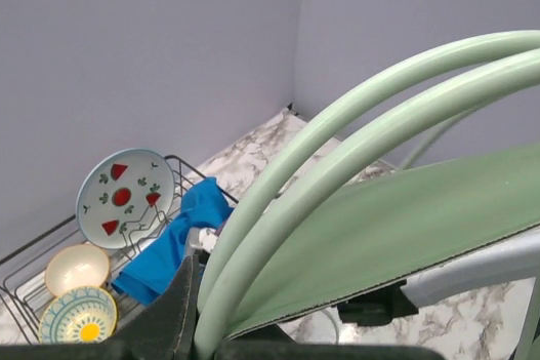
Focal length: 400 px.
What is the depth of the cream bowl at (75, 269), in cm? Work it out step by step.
Real span ≈ 11.5 cm
Edge pixels: (44, 276), (109, 260)
Span in pixels = √((109 − 44)² + (276 − 260)²) = 67 px
Distance = focal length × real span ÷ span in pixels = 400 × 11.5 ÷ 67 = 68.7 cm
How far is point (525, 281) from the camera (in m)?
0.725
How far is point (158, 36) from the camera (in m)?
0.693
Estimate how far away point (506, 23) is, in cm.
65.2
